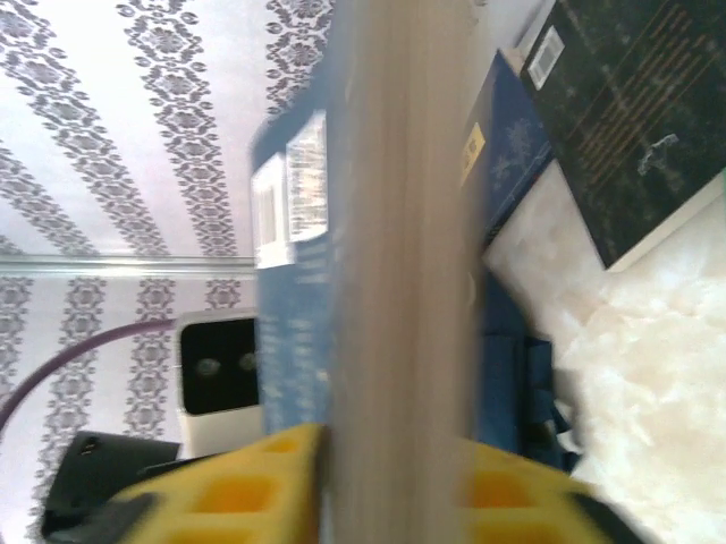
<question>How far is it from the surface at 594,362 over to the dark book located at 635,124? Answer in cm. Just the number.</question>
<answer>16.4</answer>
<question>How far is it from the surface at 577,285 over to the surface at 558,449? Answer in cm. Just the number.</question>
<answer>13.2</answer>
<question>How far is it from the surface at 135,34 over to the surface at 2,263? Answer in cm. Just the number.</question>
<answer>70.0</answer>
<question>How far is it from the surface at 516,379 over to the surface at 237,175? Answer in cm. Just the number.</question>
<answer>49.2</answer>
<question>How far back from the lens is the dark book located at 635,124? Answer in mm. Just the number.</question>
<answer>266</answer>
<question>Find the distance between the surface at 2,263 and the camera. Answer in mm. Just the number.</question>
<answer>874</answer>
